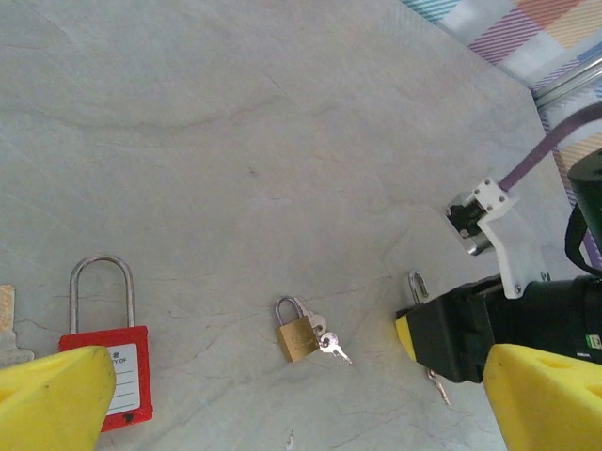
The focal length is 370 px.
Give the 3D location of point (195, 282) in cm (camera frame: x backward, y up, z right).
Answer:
(-23.1, -3.5, -6.3)

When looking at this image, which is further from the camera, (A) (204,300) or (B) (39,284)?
(A) (204,300)

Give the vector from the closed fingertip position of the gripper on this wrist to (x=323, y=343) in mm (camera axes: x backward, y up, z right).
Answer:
(-172, -48, 19)

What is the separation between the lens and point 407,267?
34.6 centimetres

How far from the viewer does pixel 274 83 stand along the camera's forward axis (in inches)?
13.08

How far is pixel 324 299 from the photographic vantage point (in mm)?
281

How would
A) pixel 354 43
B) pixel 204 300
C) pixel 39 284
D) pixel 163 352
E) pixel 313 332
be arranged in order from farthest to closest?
pixel 354 43
pixel 313 332
pixel 204 300
pixel 163 352
pixel 39 284

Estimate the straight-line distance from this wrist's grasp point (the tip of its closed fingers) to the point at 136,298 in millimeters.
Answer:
149

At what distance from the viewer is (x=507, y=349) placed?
0.284 feet

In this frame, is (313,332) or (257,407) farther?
(313,332)

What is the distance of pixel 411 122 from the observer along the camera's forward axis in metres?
0.44

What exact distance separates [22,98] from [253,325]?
19.4 cm

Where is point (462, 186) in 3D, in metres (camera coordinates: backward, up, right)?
(-0.453, 0.050, 0.205)

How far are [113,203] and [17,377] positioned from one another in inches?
6.38

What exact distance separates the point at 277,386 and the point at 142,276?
0.11 m

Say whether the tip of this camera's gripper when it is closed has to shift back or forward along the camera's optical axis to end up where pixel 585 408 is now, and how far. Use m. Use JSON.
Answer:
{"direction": "back", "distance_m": 0.029}

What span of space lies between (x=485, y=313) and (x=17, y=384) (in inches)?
8.75

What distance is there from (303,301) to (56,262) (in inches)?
6.17

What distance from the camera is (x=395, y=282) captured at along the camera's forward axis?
330 millimetres

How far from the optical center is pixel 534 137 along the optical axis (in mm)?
656

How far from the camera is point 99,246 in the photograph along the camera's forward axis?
0.21 m

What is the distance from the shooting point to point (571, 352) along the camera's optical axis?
20.0cm

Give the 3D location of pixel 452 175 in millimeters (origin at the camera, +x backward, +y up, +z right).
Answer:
(-449, 63, 192)

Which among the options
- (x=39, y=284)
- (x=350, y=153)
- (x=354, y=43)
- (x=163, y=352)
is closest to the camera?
(x=39, y=284)

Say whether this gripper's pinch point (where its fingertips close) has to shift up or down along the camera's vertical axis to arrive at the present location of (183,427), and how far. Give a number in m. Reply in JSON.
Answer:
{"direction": "down", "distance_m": 0.075}

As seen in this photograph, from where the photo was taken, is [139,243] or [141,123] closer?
[139,243]

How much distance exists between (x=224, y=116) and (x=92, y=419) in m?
0.24
